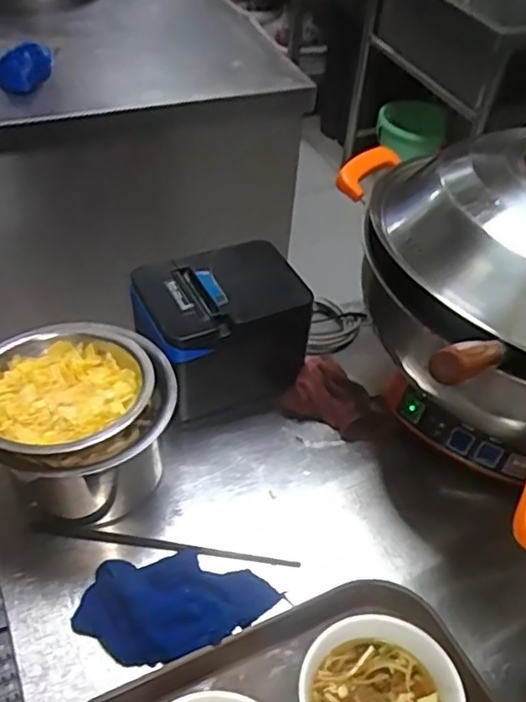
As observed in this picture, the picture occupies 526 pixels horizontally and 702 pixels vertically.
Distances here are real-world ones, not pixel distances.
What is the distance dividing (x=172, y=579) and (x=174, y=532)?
0.080 meters

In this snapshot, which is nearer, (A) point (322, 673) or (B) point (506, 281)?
(A) point (322, 673)

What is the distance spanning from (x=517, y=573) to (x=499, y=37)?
1736 mm

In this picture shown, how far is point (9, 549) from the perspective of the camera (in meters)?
0.621

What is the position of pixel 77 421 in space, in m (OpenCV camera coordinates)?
(-0.173, 0.068, 0.583)

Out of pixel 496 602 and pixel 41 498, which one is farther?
pixel 496 602

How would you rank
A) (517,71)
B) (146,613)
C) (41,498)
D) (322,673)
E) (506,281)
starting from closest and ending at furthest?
(322,673), (146,613), (506,281), (41,498), (517,71)

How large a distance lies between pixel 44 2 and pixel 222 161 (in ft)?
2.140

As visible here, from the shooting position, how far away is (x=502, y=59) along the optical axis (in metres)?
2.001

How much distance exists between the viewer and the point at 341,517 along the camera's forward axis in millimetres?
662

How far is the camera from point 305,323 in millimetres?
759

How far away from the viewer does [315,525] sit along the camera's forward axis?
0.656 m

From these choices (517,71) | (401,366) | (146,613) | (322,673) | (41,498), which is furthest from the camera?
(517,71)

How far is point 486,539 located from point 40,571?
0.547 meters

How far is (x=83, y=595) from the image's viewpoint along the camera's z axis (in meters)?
0.570

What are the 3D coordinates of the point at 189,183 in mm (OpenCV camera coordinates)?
(-184, -408, 1674)

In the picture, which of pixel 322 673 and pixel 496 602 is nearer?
pixel 322 673

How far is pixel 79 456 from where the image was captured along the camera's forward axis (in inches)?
23.19

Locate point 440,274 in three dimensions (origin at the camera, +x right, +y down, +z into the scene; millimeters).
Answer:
(174, -71, 631)

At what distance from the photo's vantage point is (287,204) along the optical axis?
1.907 m

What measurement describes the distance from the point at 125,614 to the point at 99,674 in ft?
0.185

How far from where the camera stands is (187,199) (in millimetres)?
1731

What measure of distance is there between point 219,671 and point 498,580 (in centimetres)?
42.5
